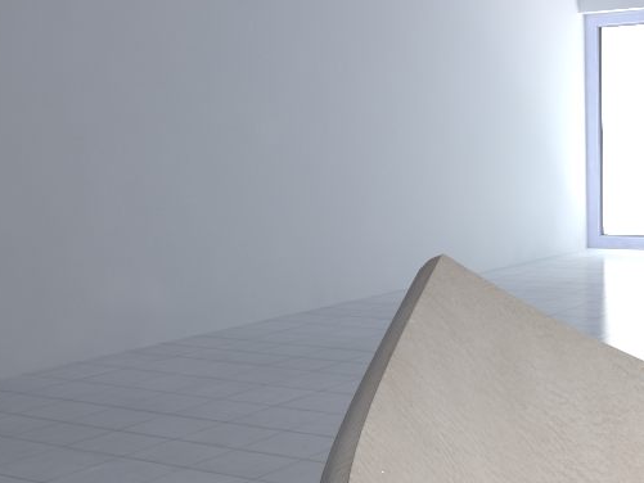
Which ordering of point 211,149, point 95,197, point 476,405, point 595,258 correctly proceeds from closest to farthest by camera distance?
point 476,405 < point 95,197 < point 211,149 < point 595,258

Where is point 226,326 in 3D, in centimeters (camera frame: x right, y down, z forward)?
(-48, 43, 585)

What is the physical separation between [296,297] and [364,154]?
1.05 metres

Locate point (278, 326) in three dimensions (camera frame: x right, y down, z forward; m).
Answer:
(-0.22, 0.43, 5.84)

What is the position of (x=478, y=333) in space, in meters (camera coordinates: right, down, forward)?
(0.20, 0.12, 1.44)

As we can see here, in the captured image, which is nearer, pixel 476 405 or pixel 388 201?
pixel 476 405

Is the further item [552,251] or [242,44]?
[552,251]

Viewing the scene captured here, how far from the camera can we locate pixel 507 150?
8369 mm

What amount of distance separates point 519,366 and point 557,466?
13cm

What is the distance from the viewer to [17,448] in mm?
3598

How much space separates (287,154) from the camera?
621cm

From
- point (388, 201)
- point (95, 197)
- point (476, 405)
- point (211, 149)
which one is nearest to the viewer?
point (476, 405)

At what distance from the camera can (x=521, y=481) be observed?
1370mm

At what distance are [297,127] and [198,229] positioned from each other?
3.16 feet

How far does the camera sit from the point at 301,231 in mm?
6335

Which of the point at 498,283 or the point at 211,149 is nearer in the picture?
the point at 211,149

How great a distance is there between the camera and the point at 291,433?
365 cm

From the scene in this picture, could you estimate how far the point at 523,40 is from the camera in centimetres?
856

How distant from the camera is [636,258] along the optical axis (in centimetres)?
866

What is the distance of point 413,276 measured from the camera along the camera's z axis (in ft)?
24.0

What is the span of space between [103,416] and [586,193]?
6.47 metres

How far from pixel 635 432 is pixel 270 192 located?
4710 millimetres

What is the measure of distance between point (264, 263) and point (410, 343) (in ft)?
15.5
